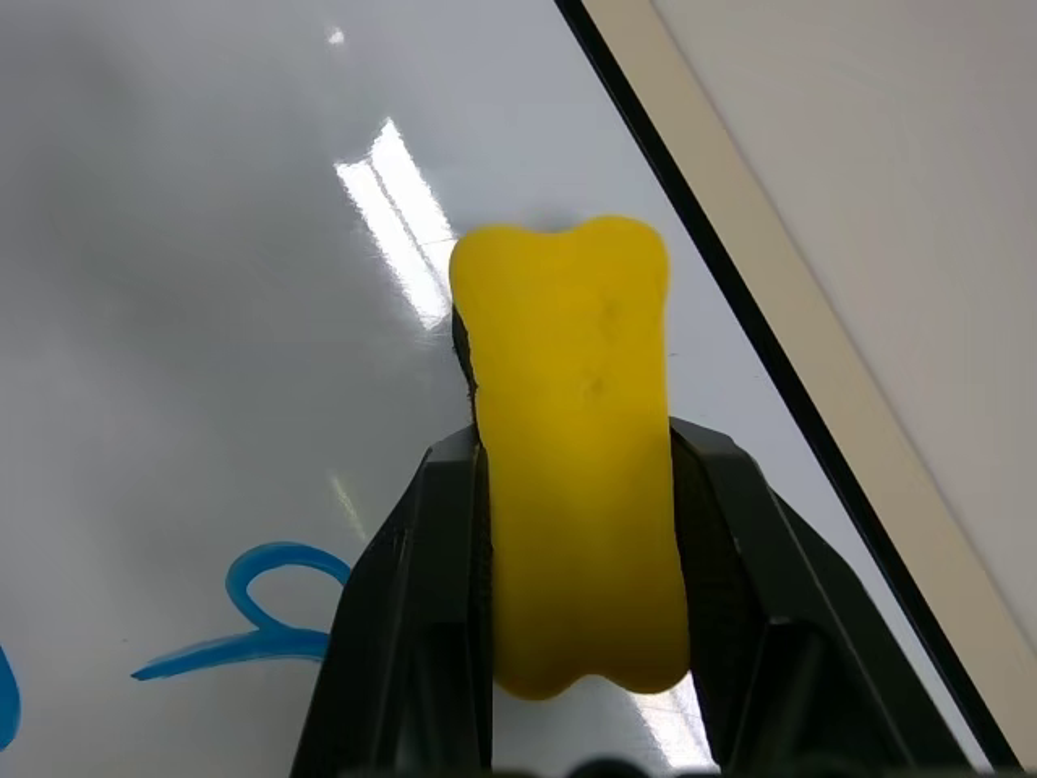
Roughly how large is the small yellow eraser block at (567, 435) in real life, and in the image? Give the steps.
Real span ≈ 6.0 cm
Edges: (556, 233), (582, 675)
Span in pixels = sqrt((582 - 556)^2 + (675 - 233)^2) = 443 px
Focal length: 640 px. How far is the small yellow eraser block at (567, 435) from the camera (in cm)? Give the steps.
Distance from the camera = focal length * real span / span in pixels = 640 * 6.0 / 443 = 8.7 cm
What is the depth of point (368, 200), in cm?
11.9
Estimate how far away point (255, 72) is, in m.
0.119
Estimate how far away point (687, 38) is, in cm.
12.9
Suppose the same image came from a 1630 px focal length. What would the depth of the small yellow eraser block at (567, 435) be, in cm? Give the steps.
Distance from the camera = focal length * real span / span in pixels = 1630 * 6.0 / 443 = 22.1 cm
